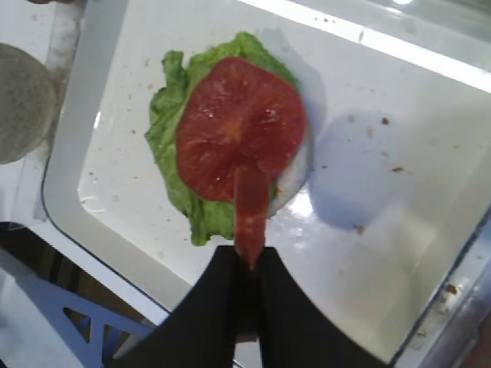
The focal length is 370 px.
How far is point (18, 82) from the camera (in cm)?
25.7
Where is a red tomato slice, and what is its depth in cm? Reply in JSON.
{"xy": [244, 118], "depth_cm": 19.6}
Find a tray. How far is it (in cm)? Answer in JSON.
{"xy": [370, 237], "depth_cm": 21.0}
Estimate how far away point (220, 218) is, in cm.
22.8
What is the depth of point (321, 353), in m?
0.065
